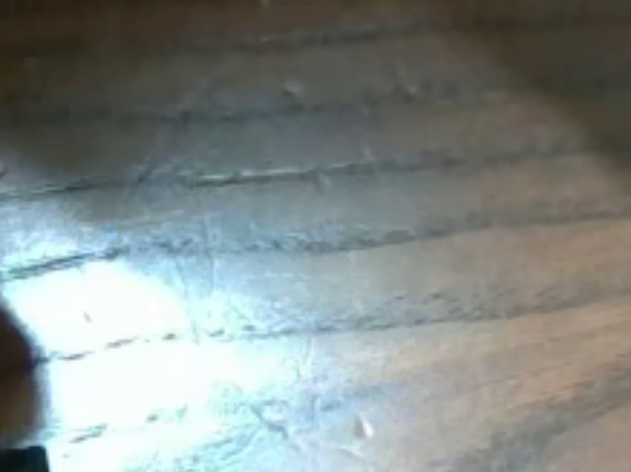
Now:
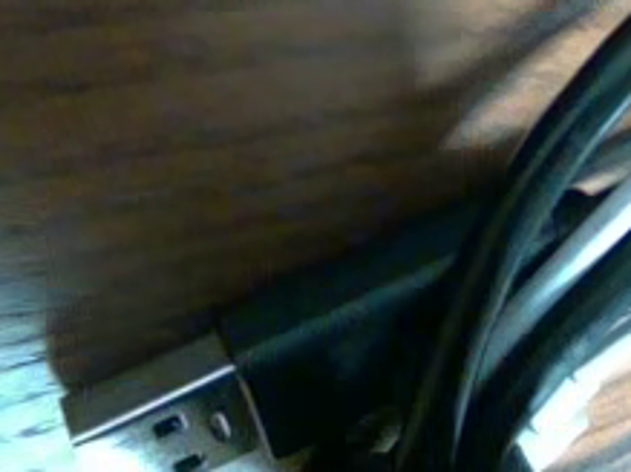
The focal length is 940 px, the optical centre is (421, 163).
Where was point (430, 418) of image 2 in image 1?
moved
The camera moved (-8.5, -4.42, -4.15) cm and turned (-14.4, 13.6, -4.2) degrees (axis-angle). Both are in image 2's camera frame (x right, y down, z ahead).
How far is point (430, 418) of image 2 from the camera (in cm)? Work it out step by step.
In image 1: it moved, so can't triangulate
Depth by eye ≈ 7.8 cm
